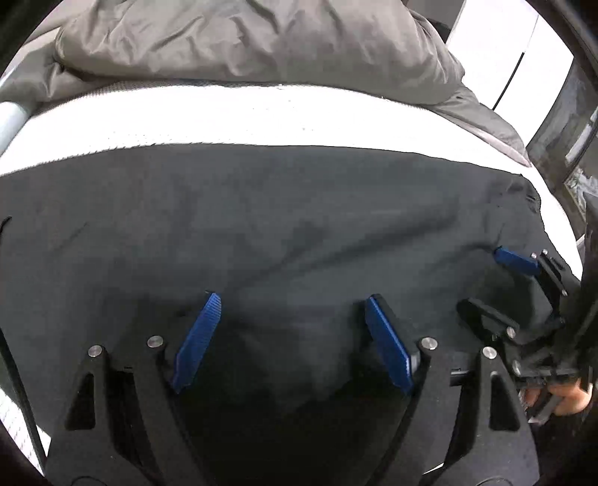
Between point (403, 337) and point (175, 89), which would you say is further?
point (175, 89)

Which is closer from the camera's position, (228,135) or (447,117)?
(228,135)

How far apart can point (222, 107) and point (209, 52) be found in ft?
0.422

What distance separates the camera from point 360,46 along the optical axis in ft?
0.980

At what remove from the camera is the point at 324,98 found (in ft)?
1.191

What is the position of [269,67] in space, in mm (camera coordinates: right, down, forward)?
(-38, -304, 323)

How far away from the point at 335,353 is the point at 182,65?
46.0cm

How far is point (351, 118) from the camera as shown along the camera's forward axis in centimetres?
36.1

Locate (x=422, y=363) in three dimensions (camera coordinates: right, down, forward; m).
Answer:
(0.046, 0.043, 0.062)

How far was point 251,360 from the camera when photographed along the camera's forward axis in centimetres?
10.5

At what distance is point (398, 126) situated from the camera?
39.4 centimetres

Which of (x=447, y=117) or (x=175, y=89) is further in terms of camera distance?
(x=447, y=117)

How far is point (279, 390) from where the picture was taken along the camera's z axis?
3.83 inches

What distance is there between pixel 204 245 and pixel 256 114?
254 millimetres

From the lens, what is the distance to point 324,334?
0.117 meters

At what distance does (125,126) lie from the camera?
24.0 centimetres

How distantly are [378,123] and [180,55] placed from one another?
0.393 m

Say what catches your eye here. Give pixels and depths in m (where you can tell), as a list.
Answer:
- black pants [284,232]
- bed [224,120]: 0.286 m
